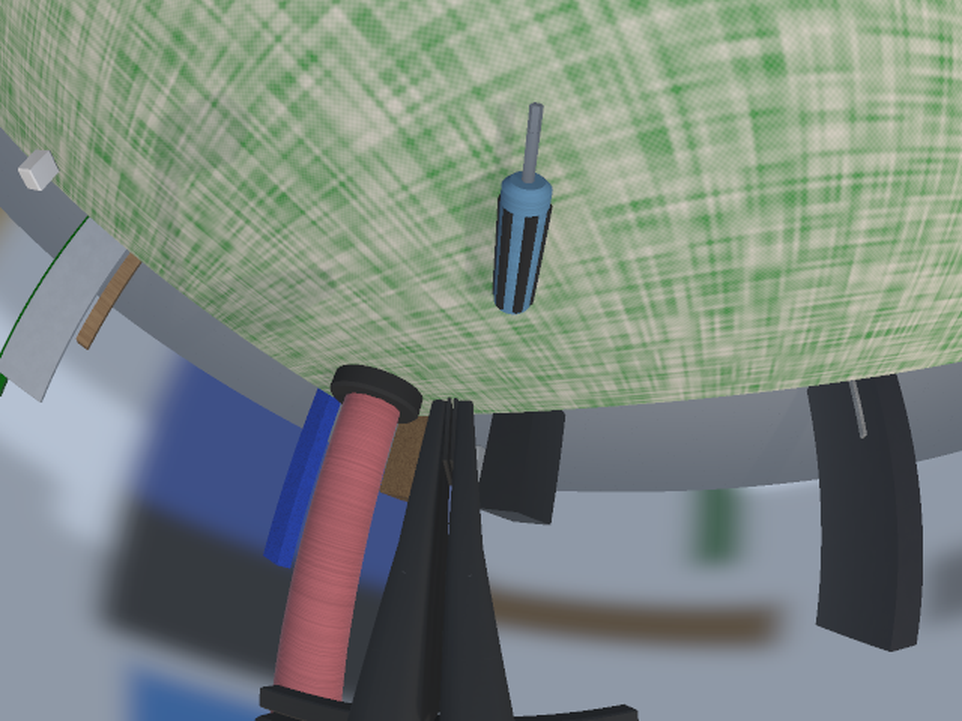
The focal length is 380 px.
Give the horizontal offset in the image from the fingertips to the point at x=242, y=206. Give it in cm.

12.7 centimeters left

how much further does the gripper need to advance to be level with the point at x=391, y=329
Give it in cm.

About 12.1 centimeters

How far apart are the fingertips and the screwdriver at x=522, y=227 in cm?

About 7.3 centimeters

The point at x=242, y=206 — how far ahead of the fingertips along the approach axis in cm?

About 11.4 centimeters

